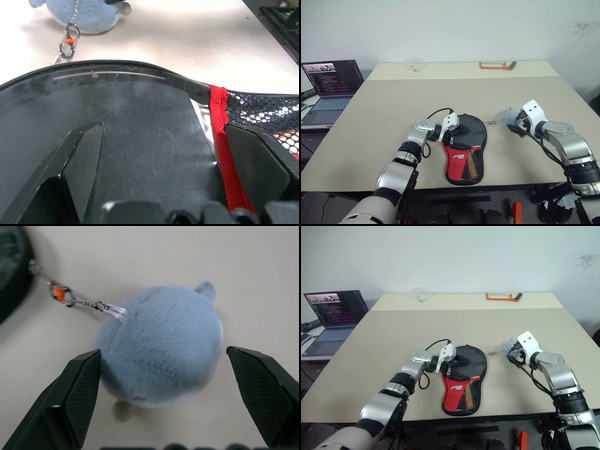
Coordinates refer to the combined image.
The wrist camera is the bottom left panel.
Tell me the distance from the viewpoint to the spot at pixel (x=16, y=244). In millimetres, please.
141 mm
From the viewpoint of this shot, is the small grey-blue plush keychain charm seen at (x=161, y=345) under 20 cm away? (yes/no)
yes
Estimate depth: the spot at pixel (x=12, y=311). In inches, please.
5.4 in
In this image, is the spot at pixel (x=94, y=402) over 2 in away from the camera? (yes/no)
yes
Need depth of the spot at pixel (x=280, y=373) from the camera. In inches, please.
2.7 in
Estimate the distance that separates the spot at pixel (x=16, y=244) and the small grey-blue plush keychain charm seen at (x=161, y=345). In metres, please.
0.144 m
